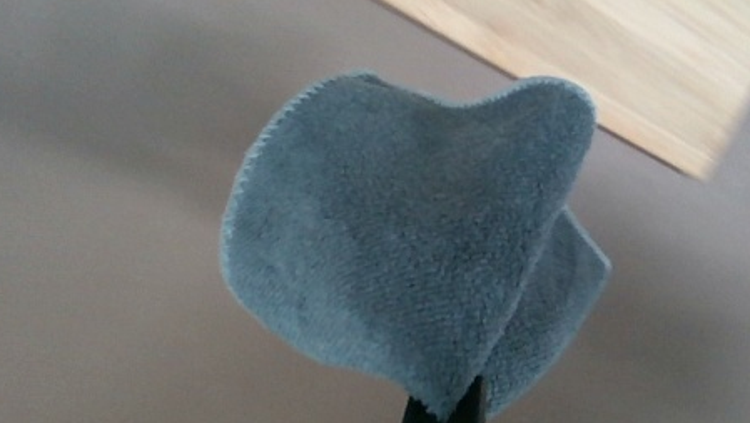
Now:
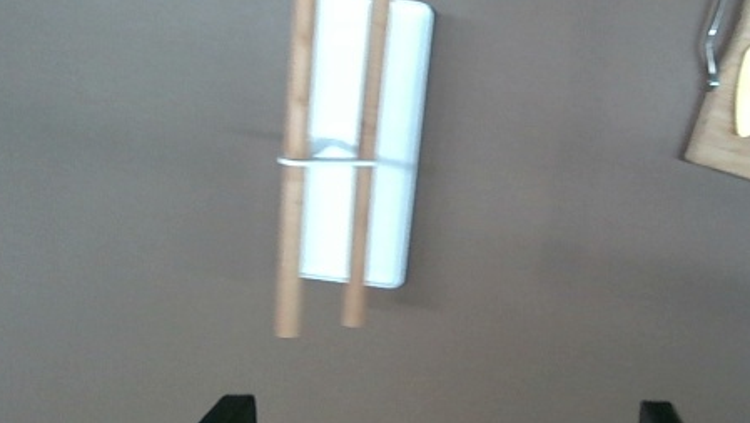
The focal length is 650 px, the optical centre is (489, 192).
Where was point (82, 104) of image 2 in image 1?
out of view
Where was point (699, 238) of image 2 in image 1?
[285, 62]
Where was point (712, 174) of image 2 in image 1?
out of view
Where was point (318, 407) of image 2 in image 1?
out of view
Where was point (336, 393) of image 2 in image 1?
out of view
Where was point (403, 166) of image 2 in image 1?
out of view
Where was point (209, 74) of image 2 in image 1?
out of view
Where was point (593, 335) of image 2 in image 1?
[113, 174]
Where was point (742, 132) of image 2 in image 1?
out of view
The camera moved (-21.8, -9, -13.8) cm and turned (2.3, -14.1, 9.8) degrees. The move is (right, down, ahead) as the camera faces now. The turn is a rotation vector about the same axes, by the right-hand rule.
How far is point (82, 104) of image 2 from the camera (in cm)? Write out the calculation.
In image 1: out of view, so can't triangulate
Depth by eye ~ 53.0 cm
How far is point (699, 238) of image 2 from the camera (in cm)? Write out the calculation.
In image 1: (285, 62)
Lens distortion: small
With the camera's turn undone = (285, 62) rotated by (-2.3, 14.1, -9.8) degrees = (436, 116)
Shift in x = 436 - 699 = -263 px
Pixels from centre = 436 - 489 = -53 px
Depth = (focal length * move right - pixels from centre * move ahead) / shift = (650 * (-21.8) - (-53) * (-13.8)) / (-263) = (-14170 - 731.4) / (-263) = -14901.4 / (-263) = 56.7 cm
